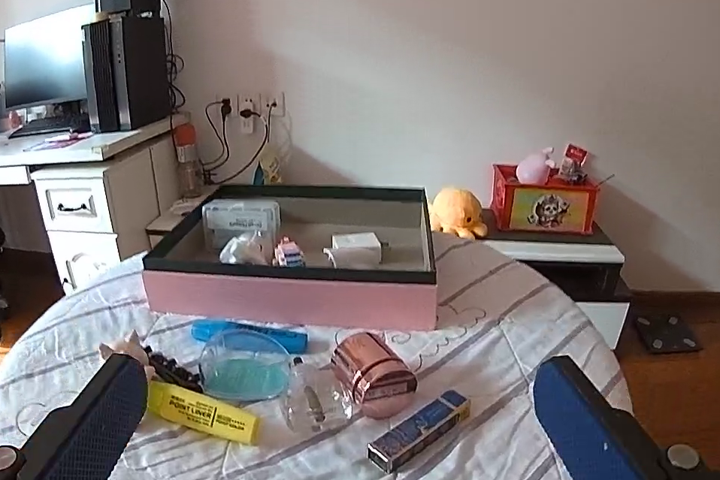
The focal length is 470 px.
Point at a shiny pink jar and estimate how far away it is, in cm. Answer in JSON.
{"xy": [373, 376], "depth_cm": 29.7}
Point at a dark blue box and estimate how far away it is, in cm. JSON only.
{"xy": [419, 430], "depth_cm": 27.7}
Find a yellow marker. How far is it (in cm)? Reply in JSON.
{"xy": [205, 414], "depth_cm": 28.9}
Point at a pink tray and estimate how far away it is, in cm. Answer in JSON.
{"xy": [290, 301], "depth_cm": 41.3}
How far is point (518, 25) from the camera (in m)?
1.348
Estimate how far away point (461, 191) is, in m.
1.326
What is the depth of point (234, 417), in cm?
28.5
